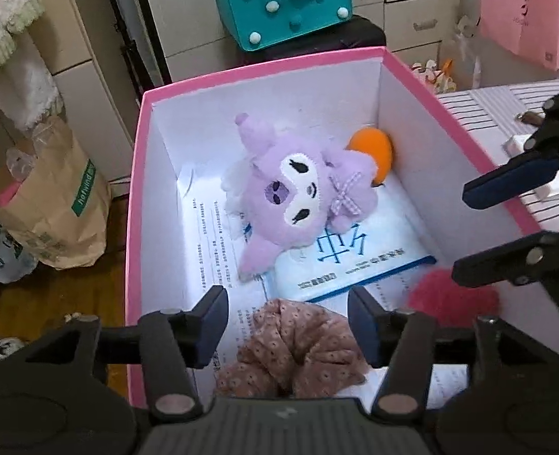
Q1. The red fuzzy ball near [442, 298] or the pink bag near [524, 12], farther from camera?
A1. the pink bag

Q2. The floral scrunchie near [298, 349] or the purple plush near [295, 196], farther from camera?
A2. the purple plush

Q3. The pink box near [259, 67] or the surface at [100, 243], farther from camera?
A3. the surface at [100, 243]

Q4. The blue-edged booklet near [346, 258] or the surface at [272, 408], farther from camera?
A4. the blue-edged booklet near [346, 258]

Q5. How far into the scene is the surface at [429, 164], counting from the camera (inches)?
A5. 10 inches

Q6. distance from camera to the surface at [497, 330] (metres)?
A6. 0.09 metres

